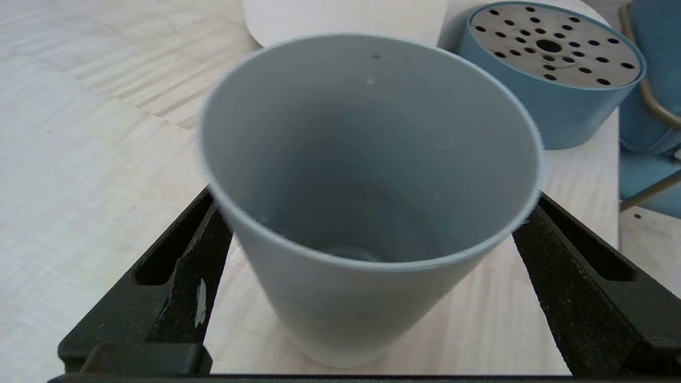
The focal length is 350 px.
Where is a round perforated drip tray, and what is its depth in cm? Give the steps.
Location: (549, 43)
Edges: (471, 20), (639, 71)
Size in pixels = sqrt((639 - 471)**2 + (71 - 20)**2) = 176 px
Actual size ~ 11.7 cm
Distance = focal length * actual size / size in pixels = 350 * 11.7 / 176 = 23.3 cm
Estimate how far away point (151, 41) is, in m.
0.317
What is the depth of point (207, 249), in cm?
9.3
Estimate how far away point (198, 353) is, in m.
0.063
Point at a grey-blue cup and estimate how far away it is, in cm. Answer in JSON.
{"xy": [370, 144], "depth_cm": 13.1}
